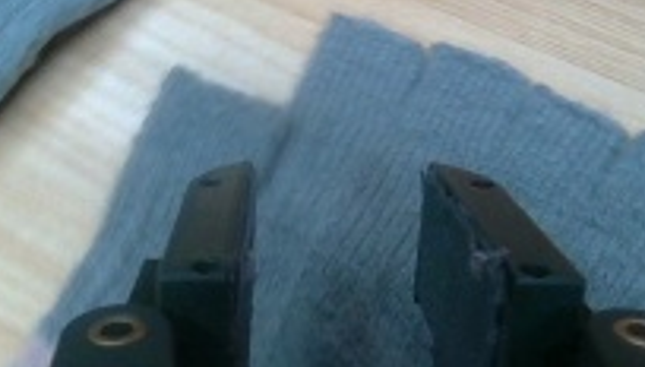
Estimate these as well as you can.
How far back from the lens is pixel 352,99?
around 15.1 centimetres
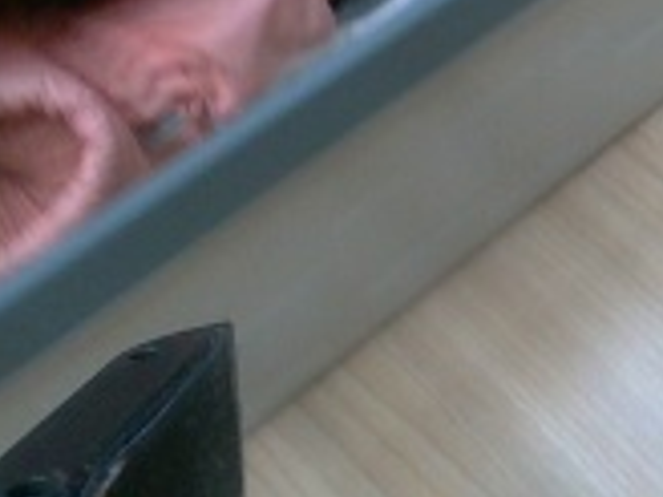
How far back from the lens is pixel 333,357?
around 21.8 centimetres
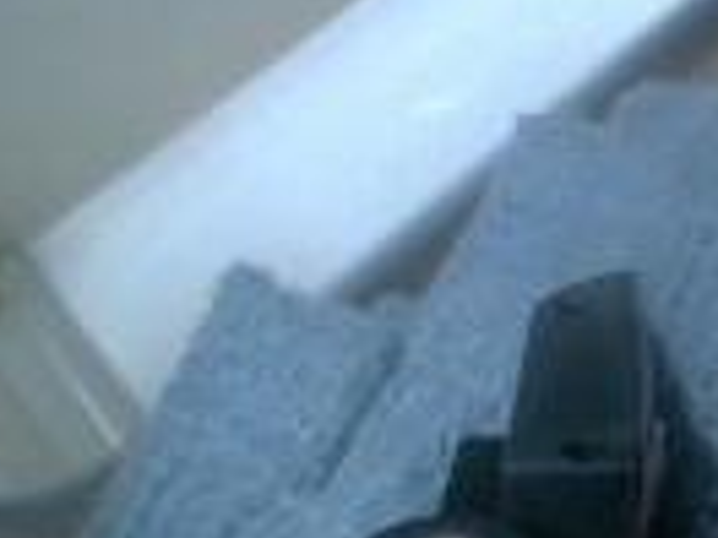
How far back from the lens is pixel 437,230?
around 22.0 centimetres
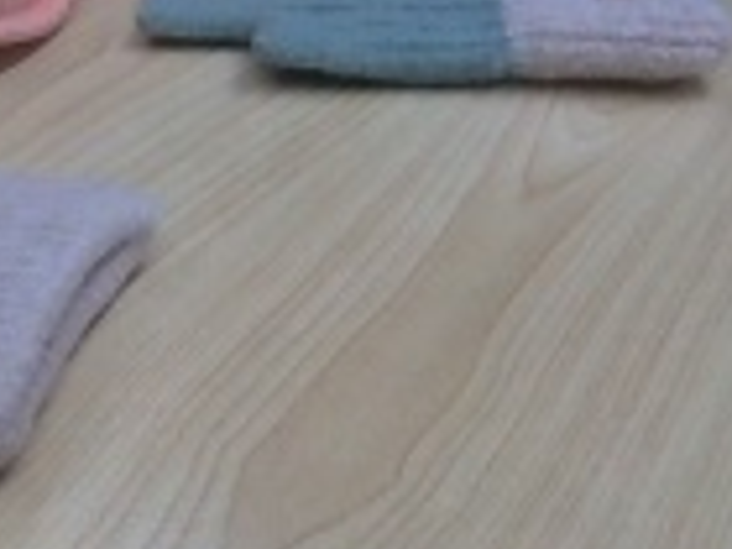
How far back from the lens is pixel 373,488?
around 18.4 centimetres
